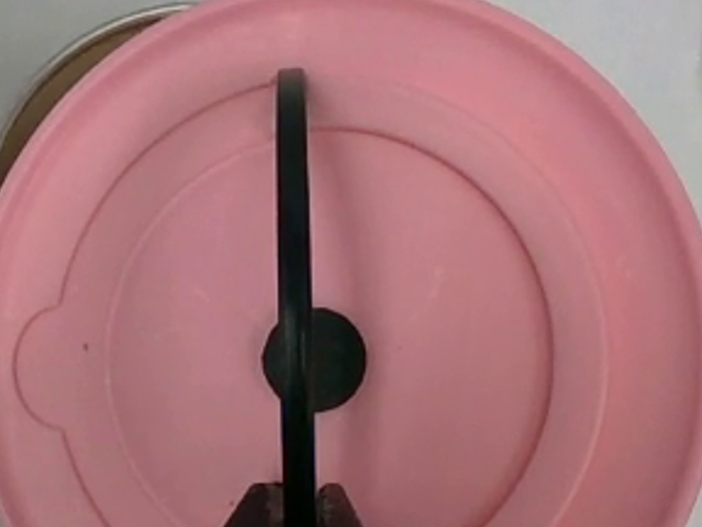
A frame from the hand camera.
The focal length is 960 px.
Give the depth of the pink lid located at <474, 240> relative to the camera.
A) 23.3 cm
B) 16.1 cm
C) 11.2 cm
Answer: B)
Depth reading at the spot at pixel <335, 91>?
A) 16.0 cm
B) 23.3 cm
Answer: A)
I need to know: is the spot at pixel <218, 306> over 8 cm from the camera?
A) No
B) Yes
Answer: B)
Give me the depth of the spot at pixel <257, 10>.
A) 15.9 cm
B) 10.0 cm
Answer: A)
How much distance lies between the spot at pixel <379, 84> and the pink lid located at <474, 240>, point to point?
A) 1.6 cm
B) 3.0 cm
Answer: B)
